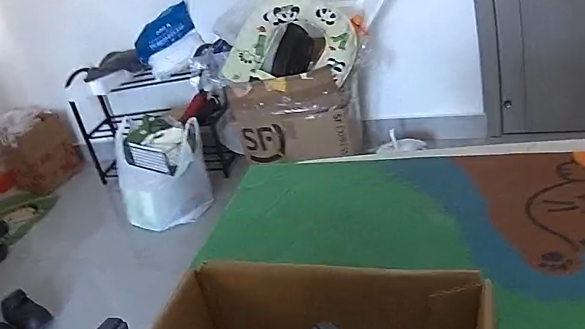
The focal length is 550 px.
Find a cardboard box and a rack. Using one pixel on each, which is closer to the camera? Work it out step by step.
Cardboard box: at (302, 118), depth ≈ 171.7 cm
Rack: at (218, 157), depth ≈ 208.2 cm
Depths: 171.7 < 208.2
Answer: cardboard box
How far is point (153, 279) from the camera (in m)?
1.70
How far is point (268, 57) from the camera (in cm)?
164.0
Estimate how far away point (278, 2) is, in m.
1.48
